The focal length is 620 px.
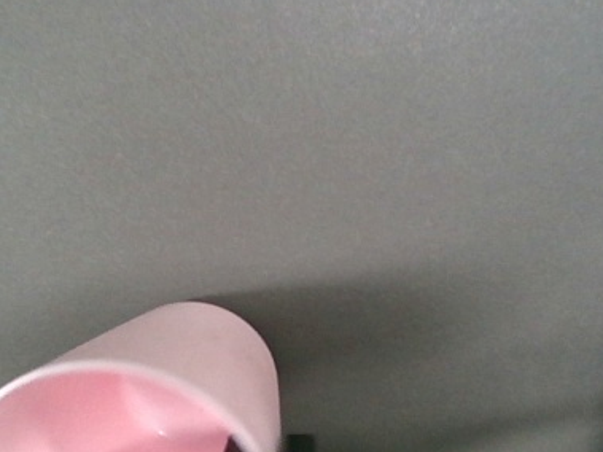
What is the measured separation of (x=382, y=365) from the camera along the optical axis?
210 millimetres

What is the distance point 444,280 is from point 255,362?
69 mm

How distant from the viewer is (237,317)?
0.21 meters

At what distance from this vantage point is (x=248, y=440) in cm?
13.1

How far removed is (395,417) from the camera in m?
0.21

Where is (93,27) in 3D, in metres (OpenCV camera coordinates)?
(-0.066, -0.062, 0.196)

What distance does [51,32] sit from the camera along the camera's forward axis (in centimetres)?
19.7

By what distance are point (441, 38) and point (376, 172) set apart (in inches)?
1.79

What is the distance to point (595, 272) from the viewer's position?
0.20 meters

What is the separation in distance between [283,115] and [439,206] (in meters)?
0.06

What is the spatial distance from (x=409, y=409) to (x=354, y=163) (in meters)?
0.09

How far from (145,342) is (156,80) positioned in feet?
0.29

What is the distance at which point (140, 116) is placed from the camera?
20.0 cm

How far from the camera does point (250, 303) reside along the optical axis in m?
0.21

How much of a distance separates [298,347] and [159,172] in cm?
7.5

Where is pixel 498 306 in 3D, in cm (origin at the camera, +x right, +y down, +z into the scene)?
(6.6, 2.7, 20.6)

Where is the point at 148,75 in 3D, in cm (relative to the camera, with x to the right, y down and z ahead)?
(-4.9, -4.8, 19.8)

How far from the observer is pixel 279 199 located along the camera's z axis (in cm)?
20.3
